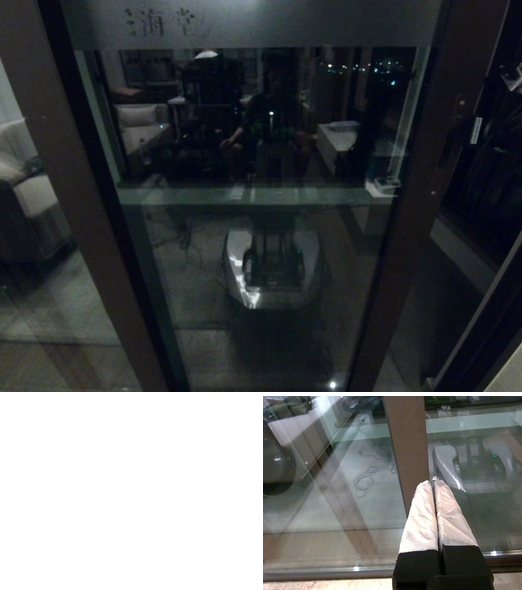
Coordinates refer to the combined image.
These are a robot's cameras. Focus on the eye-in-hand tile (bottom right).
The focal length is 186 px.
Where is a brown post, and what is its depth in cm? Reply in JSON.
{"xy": [407, 443], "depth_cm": 45.3}
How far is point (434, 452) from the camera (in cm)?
51.7
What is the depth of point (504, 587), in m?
0.932
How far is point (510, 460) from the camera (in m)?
0.542
